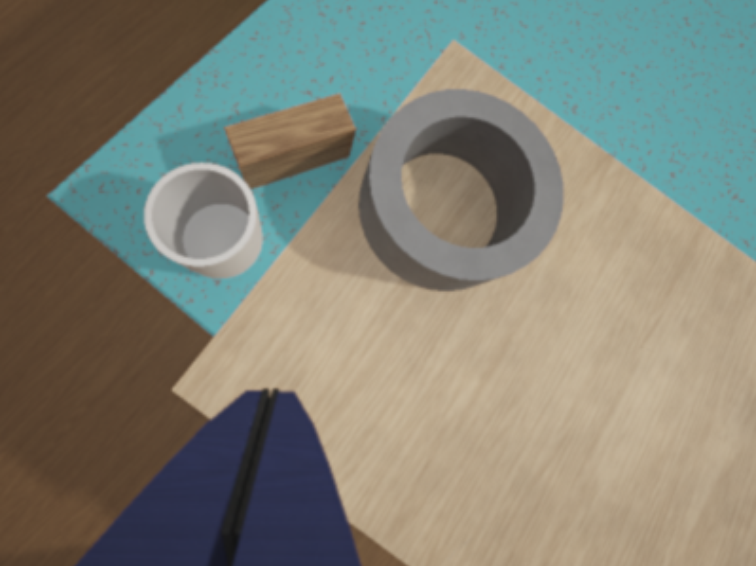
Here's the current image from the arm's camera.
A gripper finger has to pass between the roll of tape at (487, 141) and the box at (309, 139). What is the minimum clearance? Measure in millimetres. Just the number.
14

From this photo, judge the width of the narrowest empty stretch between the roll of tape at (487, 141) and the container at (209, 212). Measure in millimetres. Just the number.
59

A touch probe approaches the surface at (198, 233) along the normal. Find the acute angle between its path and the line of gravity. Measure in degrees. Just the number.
0

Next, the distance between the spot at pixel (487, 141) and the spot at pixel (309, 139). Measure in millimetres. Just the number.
107

